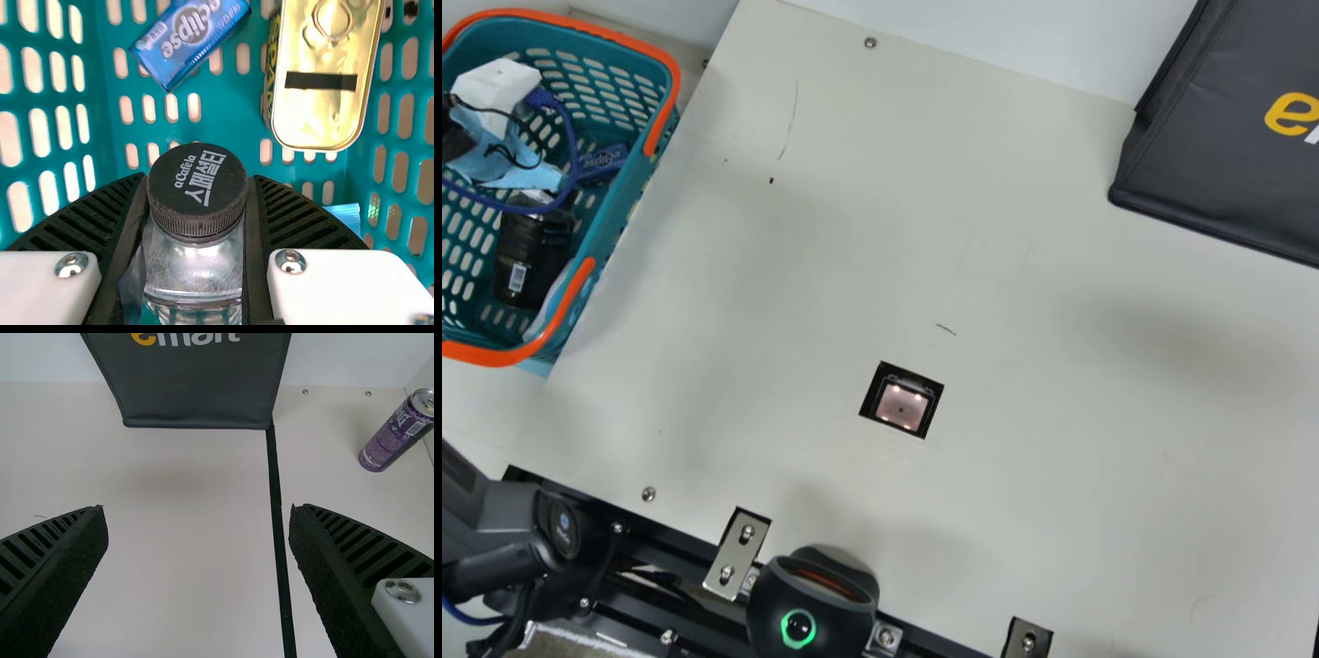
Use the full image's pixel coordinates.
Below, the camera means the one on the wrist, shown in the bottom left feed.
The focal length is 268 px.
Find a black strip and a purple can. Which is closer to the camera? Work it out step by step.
Black strip: pixel (276, 509), depth ≈ 46.4 cm
Purple can: pixel (396, 430), depth ≈ 40.7 cm
Depths: 40.7 < 46.4
Answer: purple can
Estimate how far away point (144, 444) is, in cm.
51.5
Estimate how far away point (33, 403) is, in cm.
55.6
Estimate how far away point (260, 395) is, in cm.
46.8
